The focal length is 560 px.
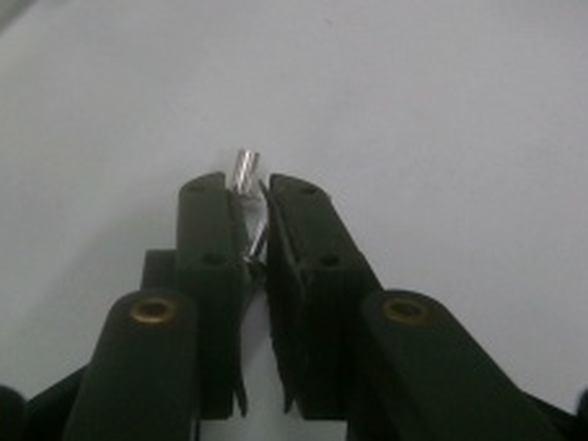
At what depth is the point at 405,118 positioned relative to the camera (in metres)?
0.145

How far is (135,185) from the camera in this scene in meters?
0.117

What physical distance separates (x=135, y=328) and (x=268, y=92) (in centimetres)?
8.6

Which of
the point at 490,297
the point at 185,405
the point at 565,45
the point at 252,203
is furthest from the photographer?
the point at 565,45

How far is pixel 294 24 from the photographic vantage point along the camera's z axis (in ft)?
0.496

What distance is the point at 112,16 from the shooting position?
0.137 metres

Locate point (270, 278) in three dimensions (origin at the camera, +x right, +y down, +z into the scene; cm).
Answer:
(-0.4, 0.9, 9.2)

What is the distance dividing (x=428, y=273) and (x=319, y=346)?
0.055m

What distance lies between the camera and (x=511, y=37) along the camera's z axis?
170 millimetres

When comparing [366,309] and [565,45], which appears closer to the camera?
[366,309]

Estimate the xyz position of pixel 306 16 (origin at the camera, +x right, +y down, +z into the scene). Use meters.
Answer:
(0.003, -0.056, 0.154)

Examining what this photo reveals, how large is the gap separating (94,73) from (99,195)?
0.111ft

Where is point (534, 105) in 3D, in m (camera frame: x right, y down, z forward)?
(0.062, -0.031, 0.159)

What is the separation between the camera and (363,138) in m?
0.139

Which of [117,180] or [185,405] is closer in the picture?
[185,405]

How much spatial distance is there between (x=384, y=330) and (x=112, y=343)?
3.2 centimetres

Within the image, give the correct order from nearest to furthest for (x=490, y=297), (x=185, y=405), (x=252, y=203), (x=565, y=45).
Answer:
(x=185, y=405) < (x=252, y=203) < (x=490, y=297) < (x=565, y=45)

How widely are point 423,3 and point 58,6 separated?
0.103 metres

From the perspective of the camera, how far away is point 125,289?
0.106 meters

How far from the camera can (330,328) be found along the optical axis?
3.05 inches

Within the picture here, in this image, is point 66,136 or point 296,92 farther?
point 296,92

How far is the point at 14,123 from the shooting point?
0.116m

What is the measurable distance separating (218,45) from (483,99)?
70 mm
